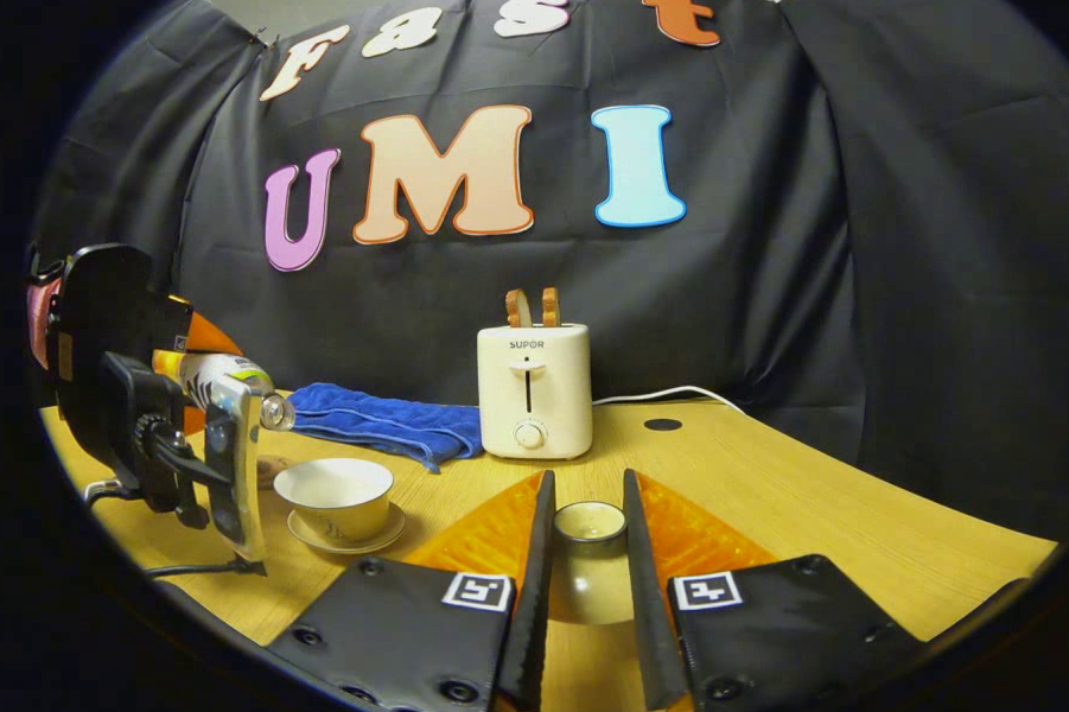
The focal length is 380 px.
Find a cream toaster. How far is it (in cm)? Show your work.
Pixel: (533, 389)
Opposite edges: (477, 374), (590, 374)
Size in the image = 590 − 477 = 113 px
Physical size ≈ 13.5 cm
Distance = focal length × physical size / size in the image = 380 × 13.5 / 113 = 45.4 cm
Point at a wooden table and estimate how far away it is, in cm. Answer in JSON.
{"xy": [806, 502], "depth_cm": 26.3}
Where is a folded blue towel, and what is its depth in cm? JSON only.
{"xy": [379, 425], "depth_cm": 43.4}
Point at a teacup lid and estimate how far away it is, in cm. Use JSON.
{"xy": [590, 550], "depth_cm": 9.7}
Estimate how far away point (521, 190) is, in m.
0.76
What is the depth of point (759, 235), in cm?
71.1
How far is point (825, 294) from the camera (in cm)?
67.2
